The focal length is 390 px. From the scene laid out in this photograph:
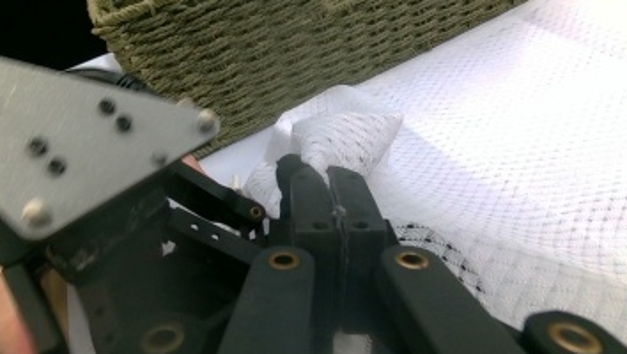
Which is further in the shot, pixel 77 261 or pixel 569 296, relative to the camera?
pixel 569 296

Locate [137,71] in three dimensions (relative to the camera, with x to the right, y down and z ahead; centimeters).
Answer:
(-11.6, -6.9, 24.5)

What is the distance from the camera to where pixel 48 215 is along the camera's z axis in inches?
3.47

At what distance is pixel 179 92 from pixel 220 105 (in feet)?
0.10

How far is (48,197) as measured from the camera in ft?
0.30

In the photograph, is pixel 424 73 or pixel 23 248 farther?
pixel 424 73

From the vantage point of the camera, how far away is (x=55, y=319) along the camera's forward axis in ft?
0.41

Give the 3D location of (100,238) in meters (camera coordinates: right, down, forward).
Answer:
(-0.078, 0.022, 0.136)

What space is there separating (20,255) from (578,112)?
0.32 metres

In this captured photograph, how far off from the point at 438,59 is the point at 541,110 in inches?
3.83

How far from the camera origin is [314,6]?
0.917 feet

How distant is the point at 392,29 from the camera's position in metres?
0.32

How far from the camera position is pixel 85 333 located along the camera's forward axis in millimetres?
131

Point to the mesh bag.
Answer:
(340, 137)

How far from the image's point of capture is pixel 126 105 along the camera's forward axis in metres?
0.11

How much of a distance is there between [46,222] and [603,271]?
0.24 meters

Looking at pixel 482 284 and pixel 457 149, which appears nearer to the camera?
pixel 482 284

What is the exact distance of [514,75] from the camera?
12.11 inches
